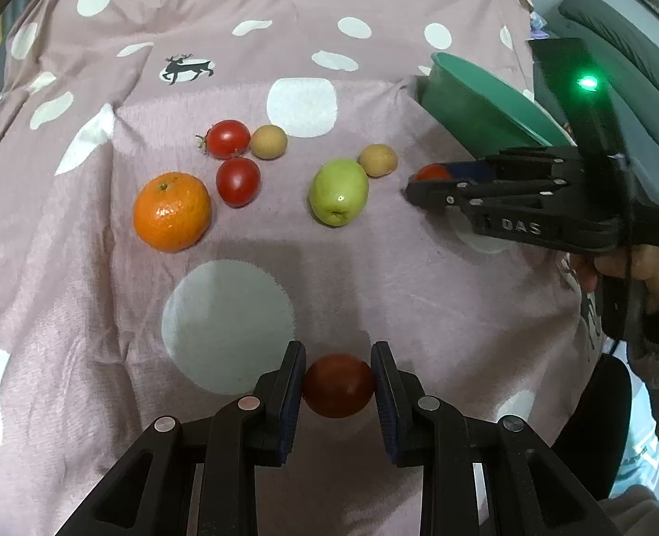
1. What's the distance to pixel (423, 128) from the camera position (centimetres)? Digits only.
22.9
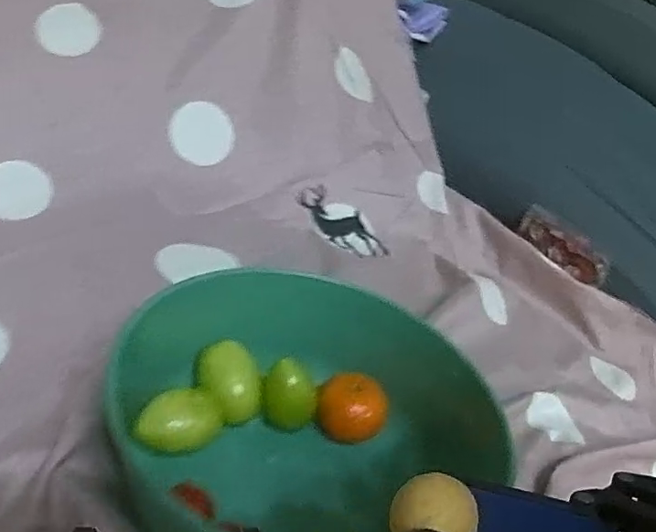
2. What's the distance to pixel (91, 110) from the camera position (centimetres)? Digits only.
51.3
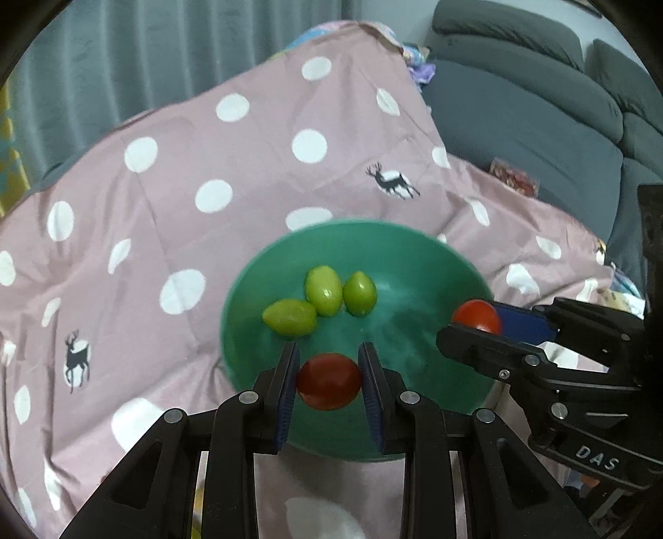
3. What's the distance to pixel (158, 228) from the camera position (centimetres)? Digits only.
34.8
